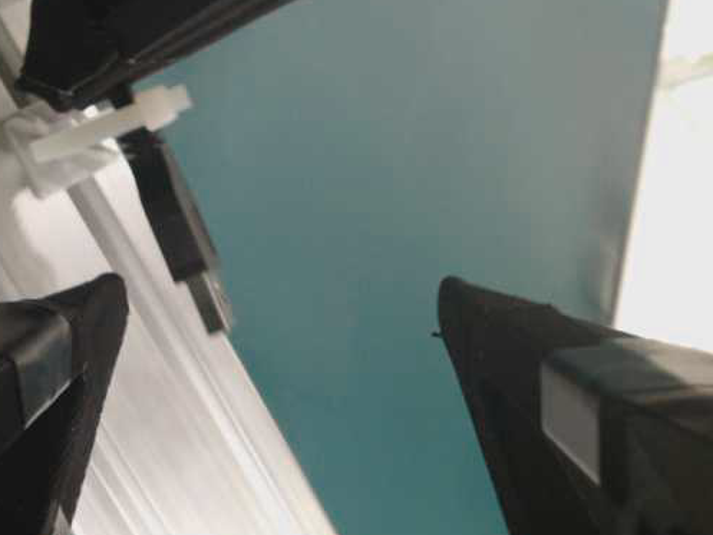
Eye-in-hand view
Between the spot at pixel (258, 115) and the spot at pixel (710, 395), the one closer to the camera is the spot at pixel (710, 395).
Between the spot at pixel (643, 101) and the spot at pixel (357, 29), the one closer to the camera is the spot at pixel (357, 29).
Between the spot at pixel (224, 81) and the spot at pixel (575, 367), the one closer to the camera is the spot at pixel (575, 367).
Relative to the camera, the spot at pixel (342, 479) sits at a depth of 28.8cm.
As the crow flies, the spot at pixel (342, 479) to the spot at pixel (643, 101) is 25.5cm.
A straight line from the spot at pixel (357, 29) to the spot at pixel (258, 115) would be 5.8cm long.
